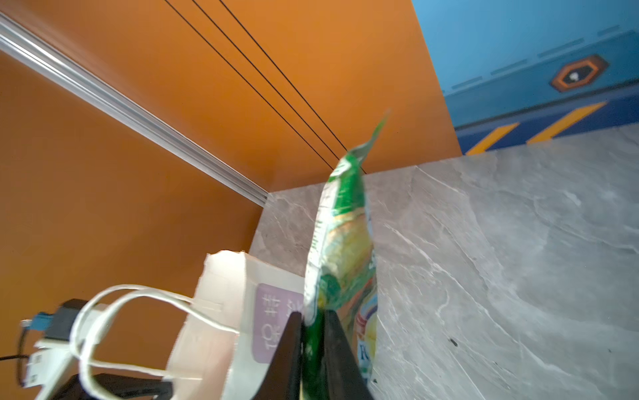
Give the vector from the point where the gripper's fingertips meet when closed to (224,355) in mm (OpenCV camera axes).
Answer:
(-121, 162, 221)

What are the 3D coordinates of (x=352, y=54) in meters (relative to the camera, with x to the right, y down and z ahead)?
(0.058, -0.184, 0.317)

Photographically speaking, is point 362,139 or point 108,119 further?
point 108,119

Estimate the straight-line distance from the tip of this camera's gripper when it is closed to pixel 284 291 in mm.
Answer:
201

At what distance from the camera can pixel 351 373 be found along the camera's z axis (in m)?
0.062

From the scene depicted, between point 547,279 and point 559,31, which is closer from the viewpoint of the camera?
point 559,31

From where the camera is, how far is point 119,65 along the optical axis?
45.0 centimetres

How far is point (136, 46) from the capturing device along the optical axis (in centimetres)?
40.1

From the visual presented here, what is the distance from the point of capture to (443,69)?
11.94 inches

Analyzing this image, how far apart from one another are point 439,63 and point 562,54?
126 mm

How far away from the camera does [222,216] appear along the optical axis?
71.7 centimetres

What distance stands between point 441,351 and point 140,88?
0.728 m

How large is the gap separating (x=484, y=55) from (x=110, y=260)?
2.547 feet

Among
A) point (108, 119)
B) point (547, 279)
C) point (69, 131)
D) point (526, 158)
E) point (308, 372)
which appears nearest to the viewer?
point (308, 372)

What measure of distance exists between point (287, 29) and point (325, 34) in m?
0.054

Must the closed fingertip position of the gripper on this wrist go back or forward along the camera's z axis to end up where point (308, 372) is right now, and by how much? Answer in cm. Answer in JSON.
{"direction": "back", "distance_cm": 1.8}

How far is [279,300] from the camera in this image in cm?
27.1

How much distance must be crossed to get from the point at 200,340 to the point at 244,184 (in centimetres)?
51.2

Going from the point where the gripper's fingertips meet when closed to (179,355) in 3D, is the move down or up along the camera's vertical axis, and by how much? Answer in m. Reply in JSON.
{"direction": "down", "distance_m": 0.141}

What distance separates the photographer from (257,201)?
2.656 ft

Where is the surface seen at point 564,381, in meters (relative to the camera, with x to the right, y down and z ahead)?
(0.275, 0.190, 0.244)

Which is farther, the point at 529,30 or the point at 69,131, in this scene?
the point at 69,131

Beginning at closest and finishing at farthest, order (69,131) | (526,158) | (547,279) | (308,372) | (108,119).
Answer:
(308,372) < (547,279) < (526,158) < (69,131) < (108,119)

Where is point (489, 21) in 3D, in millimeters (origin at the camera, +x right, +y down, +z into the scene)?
(198, -179, 249)

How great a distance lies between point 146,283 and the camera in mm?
556

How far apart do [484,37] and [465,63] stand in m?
0.032

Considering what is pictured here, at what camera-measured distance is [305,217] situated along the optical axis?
0.634m
